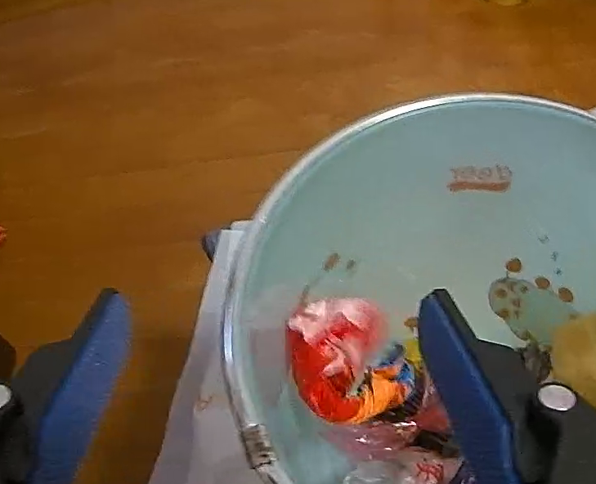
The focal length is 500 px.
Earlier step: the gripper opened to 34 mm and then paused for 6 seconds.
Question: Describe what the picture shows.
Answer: A gripper is held over a pale, round, stained container with a mix of colourful crumpled items at the bottom, resting on a wooden surface.

Question: Need the closer of the pale green basin at (583, 205) and the point at (574, 44) to the camera. Tell me briefly.
Answer: Pretty sure it's the pale green basin at (583, 205).

Question: What's nearer the camera in this picture, the point at (587, 360) or the point at (495, 270)? Tell me briefly.
Answer: Looks like the point at (587, 360).

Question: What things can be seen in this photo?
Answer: A pale round container with colourful wrappers or scraps inside, a wooden surface, some white sheet-like material, and the gripper's two fingers.

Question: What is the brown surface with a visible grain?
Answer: A wooden table or floor

Question: Compute the norm of the vector from the point at (284, 275) to the point at (574, 44). (in inches) Tell me briefly.
Answer: About 57.7 inches, straight-line.

Question: If you stretched a string from the pale green basin at (583, 205) straight to the point at (587, 360), how long would it be, in inches? Tell me briefly.
Answer: That's roughly 3.3 inches.

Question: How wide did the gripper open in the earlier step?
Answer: 34 mm

